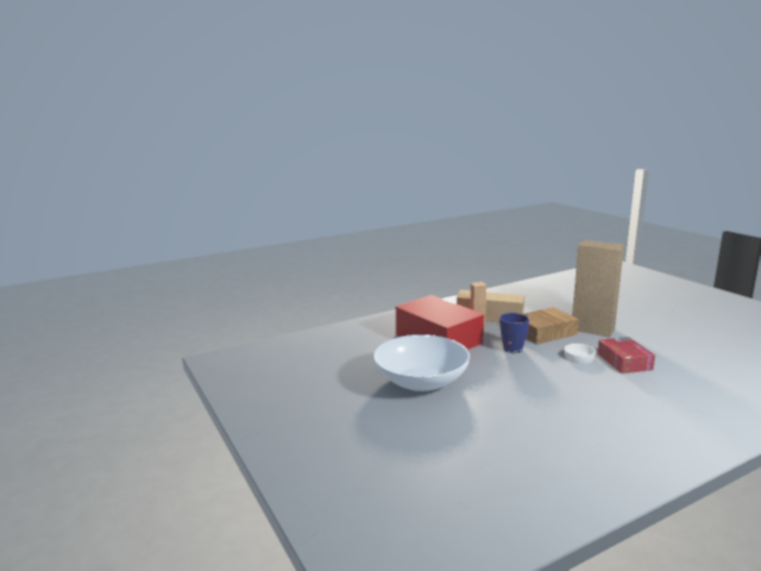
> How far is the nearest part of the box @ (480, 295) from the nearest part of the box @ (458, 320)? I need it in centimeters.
approximately 5.3 centimetres
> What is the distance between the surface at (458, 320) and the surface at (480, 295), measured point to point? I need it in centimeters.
approximately 14.6 centimetres
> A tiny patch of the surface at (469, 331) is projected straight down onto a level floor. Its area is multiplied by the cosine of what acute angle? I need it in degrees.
approximately 90°
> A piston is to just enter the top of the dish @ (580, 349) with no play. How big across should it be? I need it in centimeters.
approximately 5.6 centimetres
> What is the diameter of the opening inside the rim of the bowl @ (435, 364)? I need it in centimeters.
approximately 17.5 centimetres
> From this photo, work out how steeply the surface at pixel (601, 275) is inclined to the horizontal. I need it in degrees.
approximately 90°
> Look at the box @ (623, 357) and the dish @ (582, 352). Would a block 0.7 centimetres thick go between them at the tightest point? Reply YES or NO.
YES
